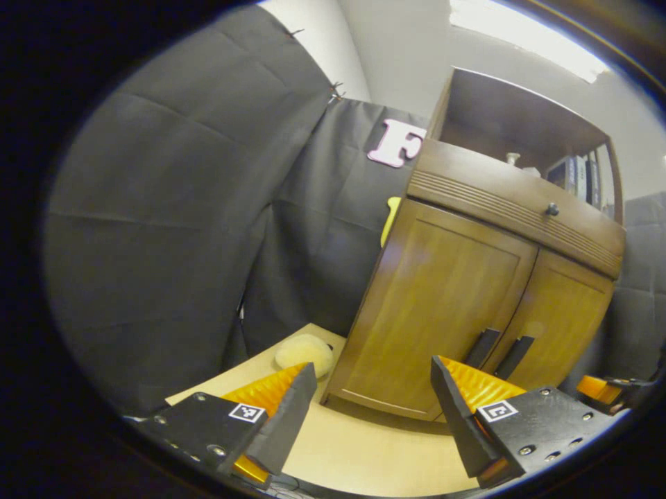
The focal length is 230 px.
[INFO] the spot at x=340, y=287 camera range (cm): 103.8
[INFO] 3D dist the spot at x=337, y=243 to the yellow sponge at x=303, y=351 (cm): 59.1
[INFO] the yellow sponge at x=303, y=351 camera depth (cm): 61.8
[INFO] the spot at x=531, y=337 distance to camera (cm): 28.9
